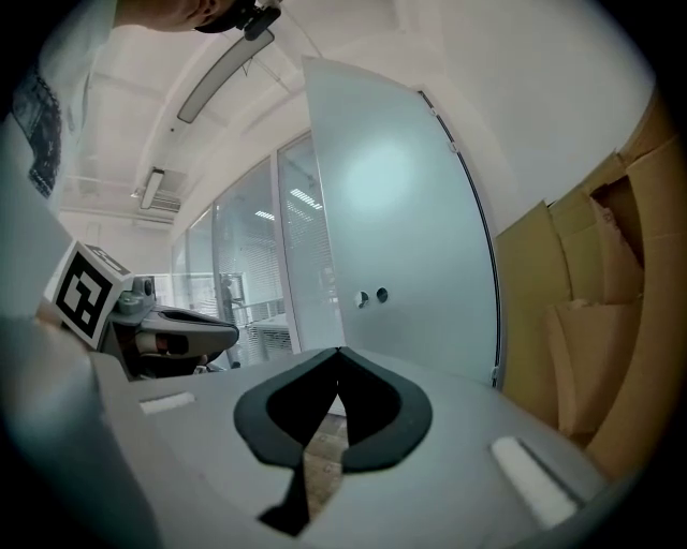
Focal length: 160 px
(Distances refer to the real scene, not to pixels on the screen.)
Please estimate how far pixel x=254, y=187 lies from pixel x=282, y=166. 0.33 m.
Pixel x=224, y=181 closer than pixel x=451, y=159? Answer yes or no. No.
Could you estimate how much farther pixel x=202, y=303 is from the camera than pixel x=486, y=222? 1.10 m.
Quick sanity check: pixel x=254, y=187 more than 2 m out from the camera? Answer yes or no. No.
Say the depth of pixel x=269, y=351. 1.23 m.
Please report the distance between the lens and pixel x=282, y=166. 1.13 m.
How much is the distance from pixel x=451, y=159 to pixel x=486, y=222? 0.40 m.
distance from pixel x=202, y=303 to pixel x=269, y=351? 1.34 m.
